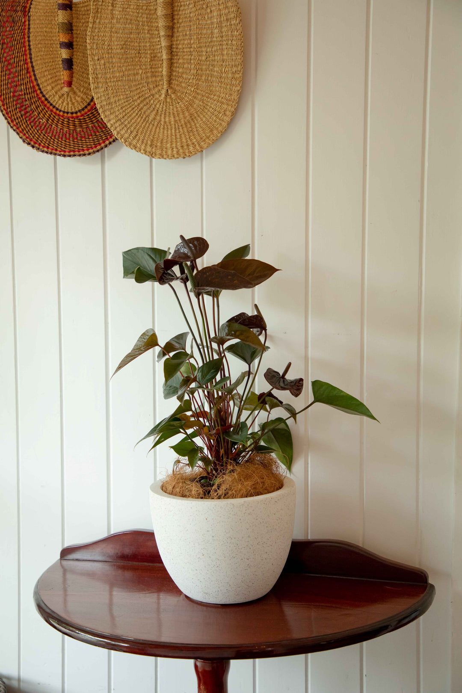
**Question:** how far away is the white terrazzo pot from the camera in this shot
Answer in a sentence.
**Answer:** From the lens, the white terrazzo pot is about 39.3 inches away.

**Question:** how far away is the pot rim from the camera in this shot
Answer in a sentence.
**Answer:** From the lens, the pot rim is about 41.0 inches away.

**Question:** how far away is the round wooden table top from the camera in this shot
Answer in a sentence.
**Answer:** From the lens, the round wooden table top is about 38.1 inches away.

